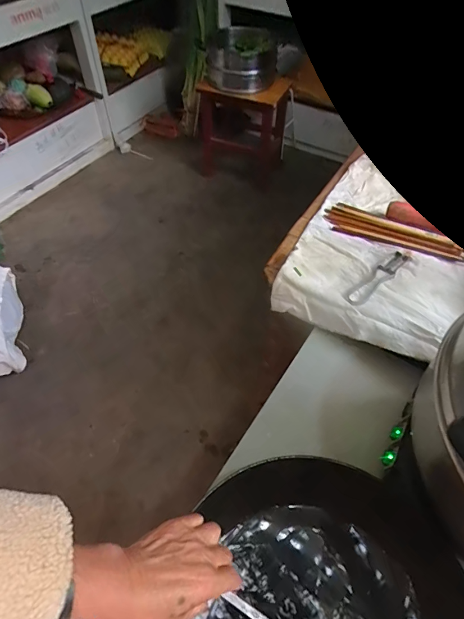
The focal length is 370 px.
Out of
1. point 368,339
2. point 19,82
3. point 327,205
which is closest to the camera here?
point 368,339

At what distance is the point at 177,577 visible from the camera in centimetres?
30.9

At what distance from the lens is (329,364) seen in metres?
0.582

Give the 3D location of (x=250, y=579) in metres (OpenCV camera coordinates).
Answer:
(0.020, 0.295, 0.405)

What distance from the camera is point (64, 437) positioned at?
1.102m

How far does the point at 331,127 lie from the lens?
5.991 feet

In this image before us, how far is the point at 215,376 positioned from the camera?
1211mm

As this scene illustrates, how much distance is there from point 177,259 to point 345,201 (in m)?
0.929

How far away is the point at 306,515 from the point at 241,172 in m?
1.786

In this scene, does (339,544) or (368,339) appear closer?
(339,544)

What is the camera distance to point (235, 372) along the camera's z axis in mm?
1203

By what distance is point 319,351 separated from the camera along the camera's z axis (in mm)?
594

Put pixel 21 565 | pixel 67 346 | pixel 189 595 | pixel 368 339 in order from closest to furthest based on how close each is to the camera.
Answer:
pixel 21 565 → pixel 189 595 → pixel 368 339 → pixel 67 346

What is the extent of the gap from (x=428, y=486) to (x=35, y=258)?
152.9 cm

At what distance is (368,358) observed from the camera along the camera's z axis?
587 mm

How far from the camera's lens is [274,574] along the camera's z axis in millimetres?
409

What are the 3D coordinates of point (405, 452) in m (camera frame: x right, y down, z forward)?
(0.203, 0.167, 0.434)

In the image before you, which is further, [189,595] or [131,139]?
[131,139]

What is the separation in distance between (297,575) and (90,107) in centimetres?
185.0

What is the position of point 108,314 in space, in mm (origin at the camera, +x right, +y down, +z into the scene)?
(-463, 20, 1393)

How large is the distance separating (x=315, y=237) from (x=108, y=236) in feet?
3.699

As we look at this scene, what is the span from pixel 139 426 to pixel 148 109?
1775 mm

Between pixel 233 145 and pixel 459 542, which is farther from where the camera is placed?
pixel 233 145
